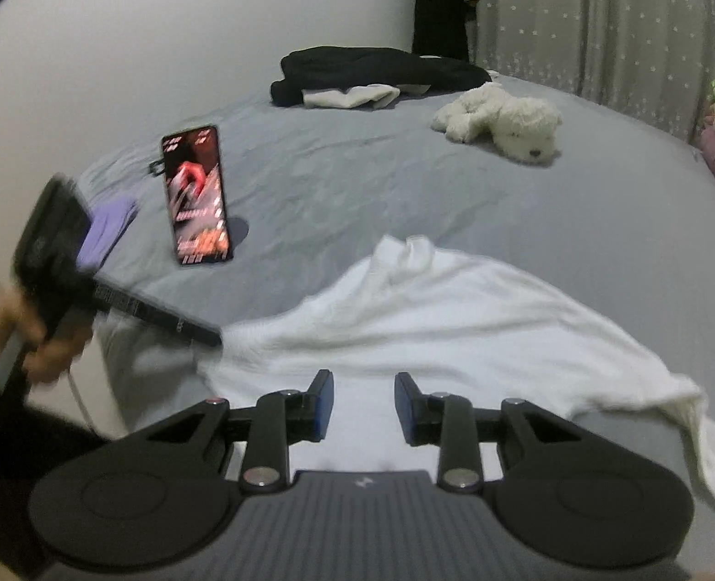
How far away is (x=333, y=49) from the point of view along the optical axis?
808mm

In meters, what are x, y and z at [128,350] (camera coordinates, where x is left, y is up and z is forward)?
(0.230, -0.059, 0.283)

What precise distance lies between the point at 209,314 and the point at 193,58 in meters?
1.595

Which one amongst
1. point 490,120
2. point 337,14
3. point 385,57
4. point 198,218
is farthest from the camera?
point 337,14

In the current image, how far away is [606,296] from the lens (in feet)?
0.933

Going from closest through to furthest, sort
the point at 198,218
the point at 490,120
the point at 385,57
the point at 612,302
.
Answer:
the point at 612,302 < the point at 198,218 < the point at 490,120 < the point at 385,57

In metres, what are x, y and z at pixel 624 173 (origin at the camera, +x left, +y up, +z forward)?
(-0.529, 0.237, 0.495)

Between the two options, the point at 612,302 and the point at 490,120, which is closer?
the point at 612,302

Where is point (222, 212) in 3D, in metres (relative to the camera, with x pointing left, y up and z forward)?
(0.153, 0.089, 0.358)

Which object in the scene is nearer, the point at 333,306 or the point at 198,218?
the point at 333,306

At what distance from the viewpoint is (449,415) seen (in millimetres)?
82

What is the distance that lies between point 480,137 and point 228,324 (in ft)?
1.839

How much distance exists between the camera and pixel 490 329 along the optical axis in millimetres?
266

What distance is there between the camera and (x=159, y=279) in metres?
0.359

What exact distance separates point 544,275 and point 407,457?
23.1cm

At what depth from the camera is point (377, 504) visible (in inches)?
1.94

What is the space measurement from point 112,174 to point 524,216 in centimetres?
90.4

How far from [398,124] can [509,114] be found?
25.5 centimetres

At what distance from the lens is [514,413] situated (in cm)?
7.9

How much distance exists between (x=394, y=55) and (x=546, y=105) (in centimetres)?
53.3

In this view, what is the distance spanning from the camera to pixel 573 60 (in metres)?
1.469

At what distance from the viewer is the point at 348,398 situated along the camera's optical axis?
0.237m

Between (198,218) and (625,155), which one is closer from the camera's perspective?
(198,218)
